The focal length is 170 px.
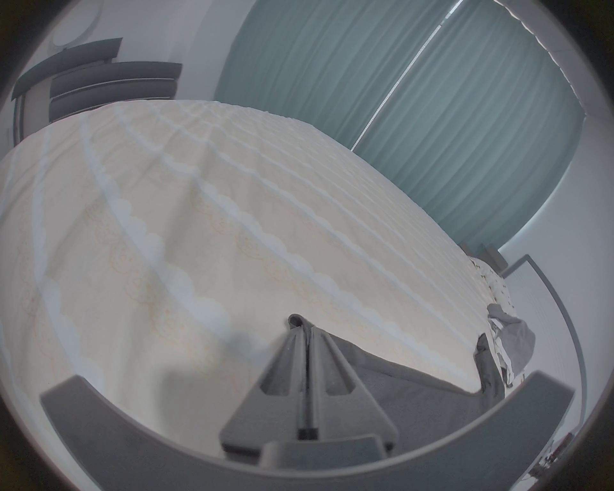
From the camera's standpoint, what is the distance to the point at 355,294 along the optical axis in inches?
6.01

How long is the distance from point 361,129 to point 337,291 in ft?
4.445

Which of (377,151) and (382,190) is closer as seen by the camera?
(382,190)

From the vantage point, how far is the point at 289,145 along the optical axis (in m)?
0.374

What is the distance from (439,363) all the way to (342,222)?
0.230 meters

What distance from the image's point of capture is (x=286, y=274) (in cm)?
13.1

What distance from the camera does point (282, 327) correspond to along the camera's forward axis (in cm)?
10.2

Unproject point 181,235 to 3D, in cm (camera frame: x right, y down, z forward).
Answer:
(-9.1, -0.8, 10.4)

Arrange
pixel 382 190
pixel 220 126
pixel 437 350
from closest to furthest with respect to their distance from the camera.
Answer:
pixel 437 350
pixel 220 126
pixel 382 190

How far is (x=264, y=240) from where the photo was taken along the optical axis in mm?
142

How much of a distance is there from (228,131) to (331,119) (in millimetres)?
1190

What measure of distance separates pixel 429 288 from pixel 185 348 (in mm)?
332

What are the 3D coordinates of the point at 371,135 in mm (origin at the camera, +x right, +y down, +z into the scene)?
(487, -826, 1062)

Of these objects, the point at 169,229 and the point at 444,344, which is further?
the point at 444,344

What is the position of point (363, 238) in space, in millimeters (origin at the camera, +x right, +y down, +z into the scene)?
(82, -10, 231)

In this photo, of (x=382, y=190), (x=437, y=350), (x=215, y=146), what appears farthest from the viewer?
(x=382, y=190)

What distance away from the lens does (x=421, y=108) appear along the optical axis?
79.0cm

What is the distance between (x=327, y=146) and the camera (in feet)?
2.025

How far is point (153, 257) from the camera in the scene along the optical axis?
8.3cm

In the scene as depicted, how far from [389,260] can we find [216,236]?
0.223m

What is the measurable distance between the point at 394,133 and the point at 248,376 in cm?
143.4

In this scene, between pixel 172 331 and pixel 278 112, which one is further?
pixel 278 112

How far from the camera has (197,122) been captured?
0.245 meters
